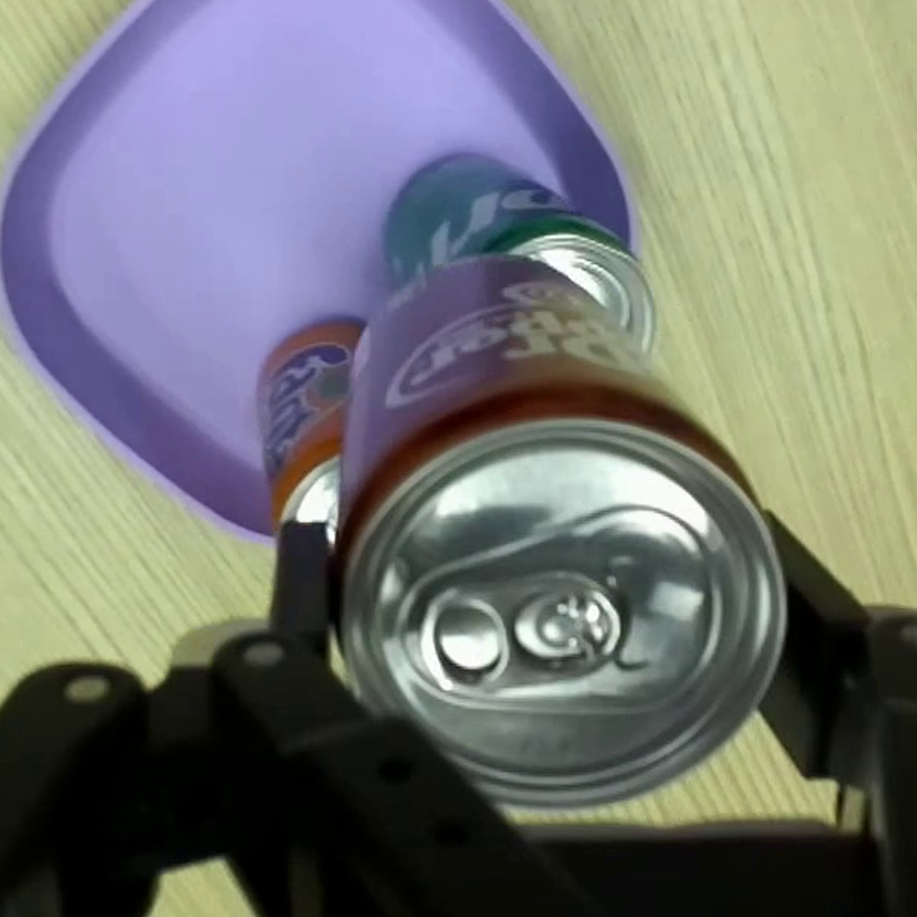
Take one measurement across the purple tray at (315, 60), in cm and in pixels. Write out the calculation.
Physical size ≈ 18.6 cm
Edges: (53, 384), (511, 14)
Apparent size = √((511 - 53)² + (384 - 14)²) = 589 px
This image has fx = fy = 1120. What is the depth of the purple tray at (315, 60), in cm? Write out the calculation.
Depth = focal length · physical size / apparent size = 1120 · 18.6 / 589 = 35.4 cm
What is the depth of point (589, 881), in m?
0.092
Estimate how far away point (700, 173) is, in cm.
38.2
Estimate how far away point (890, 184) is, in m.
0.389
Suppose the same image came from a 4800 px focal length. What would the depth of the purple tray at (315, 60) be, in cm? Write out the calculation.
Depth = focal length · physical size / apparent size = 4800 · 18.6 / 589 = 151.6 cm
